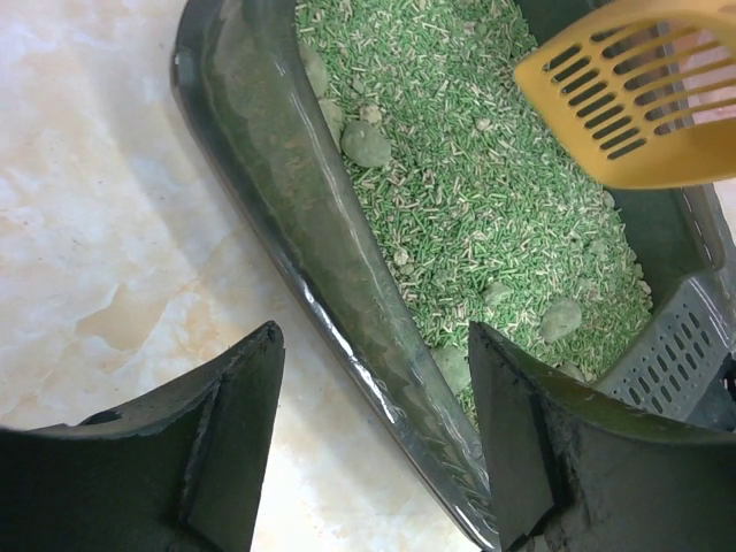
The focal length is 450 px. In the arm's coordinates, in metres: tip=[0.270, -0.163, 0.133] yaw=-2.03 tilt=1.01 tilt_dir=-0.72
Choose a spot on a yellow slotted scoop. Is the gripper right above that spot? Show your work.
Yellow slotted scoop: at (633, 86)
Where the gripper would land: (336, 330)
Offset right in the image ≈ 0.129 m
Offset up in the image ≈ 0.111 m
Image right, in the arm's axes = (cos(yaw), sin(yaw)) = (cos(-2.03), sin(-2.03)) = (-0.443, -0.896)
Image up, in the arm's axes = (-sin(yaw), cos(yaw)) = (0.896, -0.443)
Move = offset right × image right + offset up × image up = 0.129 × (-0.443, -0.896) + 0.111 × (0.896, -0.443) = (0.042, -0.165) m
New position = tip + move = (0.270, -0.163) + (0.042, -0.165) = (0.312, -0.328) m
Length of the move = √(0.042² + (-0.165)²) = 0.170 m
Lined up (within 0.02 m)? 0.170 ≥ 0.02, so no
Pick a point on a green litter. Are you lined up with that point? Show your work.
Green litter: at (478, 206)
Where the gripper would land: (336, 330)
Offset right in the image ≈ 0.097 m
Offset up in the image ≈ 0.069 m
Image right, in the arm's axes = (cos(yaw), sin(yaw)) = (cos(-2.03), sin(-2.03)) = (-0.443, -0.896)
Image up, in the arm's axes = (-sin(yaw), cos(yaw)) = (0.896, -0.443)
Move = offset right × image right + offset up × image up = 0.097 × (-0.443, -0.896) + 0.069 × (0.896, -0.443) = (0.019, -0.117) m
New position = tip + move = (0.270, -0.163) + (0.019, -0.117) = (0.289, -0.280) m
Length of the move = √(0.019² + (-0.117)²) = 0.119 m
Lined up (within 0.02 m)? 0.119 ≥ 0.02, so no
